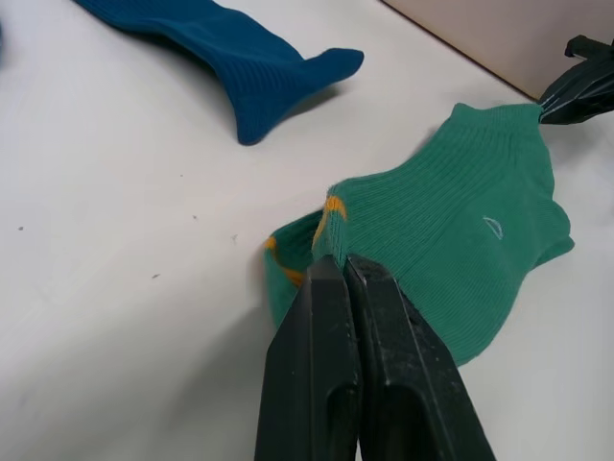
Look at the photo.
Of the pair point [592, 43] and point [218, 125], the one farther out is point [592, 43].
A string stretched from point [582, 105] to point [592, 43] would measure 6.8 cm.
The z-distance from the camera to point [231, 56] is 18.1 cm.
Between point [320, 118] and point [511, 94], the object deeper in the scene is point [511, 94].
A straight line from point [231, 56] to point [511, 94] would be 28.7 cm long.
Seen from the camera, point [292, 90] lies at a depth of 19.3 cm.
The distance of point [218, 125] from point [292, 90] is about 4.1 cm.
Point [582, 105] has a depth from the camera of 22.0 cm.
